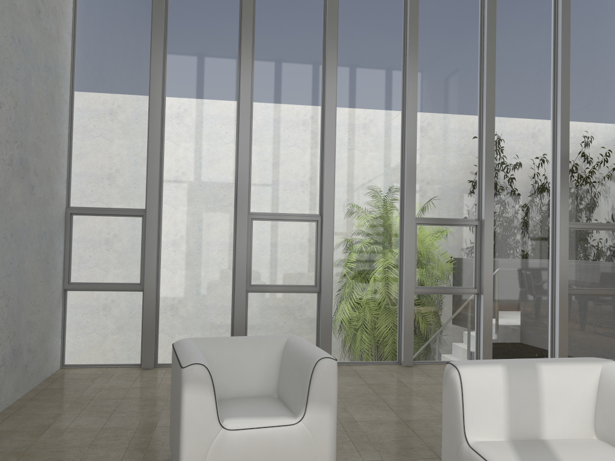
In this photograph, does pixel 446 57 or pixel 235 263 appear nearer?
pixel 235 263

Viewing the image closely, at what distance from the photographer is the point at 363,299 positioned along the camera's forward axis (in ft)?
19.2

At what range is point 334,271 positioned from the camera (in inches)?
229

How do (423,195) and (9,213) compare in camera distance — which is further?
(423,195)

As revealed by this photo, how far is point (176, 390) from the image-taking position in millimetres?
2781

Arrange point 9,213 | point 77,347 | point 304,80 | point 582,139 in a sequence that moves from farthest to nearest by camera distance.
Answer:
point 582,139 → point 304,80 → point 77,347 → point 9,213

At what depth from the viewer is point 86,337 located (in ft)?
17.8

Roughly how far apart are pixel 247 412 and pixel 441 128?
4.24m

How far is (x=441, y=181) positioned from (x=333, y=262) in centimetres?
154

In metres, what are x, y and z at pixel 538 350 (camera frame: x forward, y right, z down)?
(6.12, 2.66, 1.38)

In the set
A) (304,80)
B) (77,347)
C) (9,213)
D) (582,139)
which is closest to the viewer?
(9,213)

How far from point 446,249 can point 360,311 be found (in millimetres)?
1204

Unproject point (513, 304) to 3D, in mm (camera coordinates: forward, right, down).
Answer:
(6095, 2361, 842)

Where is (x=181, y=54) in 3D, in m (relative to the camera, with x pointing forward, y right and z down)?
(5.63, -1.33, -1.86)

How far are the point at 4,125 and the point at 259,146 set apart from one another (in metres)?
2.50

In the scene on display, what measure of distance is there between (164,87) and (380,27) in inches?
96.9

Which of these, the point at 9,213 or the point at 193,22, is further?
the point at 193,22

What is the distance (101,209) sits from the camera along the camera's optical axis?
547 centimetres

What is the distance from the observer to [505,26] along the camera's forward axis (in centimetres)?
616

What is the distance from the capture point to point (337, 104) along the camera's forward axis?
586 centimetres

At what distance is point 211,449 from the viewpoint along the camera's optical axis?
8.53 ft

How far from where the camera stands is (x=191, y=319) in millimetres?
5574

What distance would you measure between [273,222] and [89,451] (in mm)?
3019
